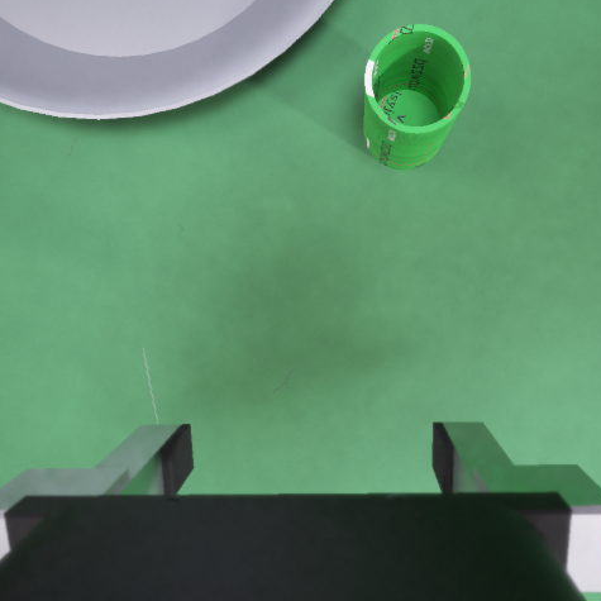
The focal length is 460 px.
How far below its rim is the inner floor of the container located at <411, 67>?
1.7 in
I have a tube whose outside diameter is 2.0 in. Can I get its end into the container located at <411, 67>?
No
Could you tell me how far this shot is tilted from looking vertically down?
7 degrees
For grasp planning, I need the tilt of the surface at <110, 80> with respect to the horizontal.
22 degrees
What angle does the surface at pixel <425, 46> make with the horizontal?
90 degrees
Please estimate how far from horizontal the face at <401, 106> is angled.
0 degrees
